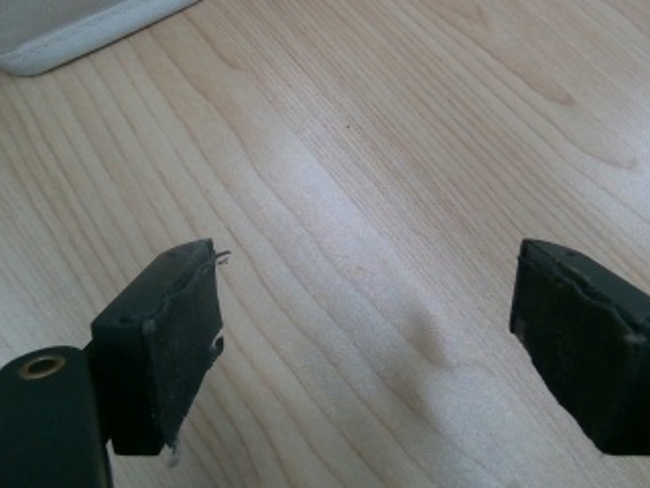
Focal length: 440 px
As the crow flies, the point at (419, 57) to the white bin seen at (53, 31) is 0.131 m.
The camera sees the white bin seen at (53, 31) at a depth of 0.152 m.
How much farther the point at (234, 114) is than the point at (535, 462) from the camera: 0.029 m.
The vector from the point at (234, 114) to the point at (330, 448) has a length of 0.114 m.
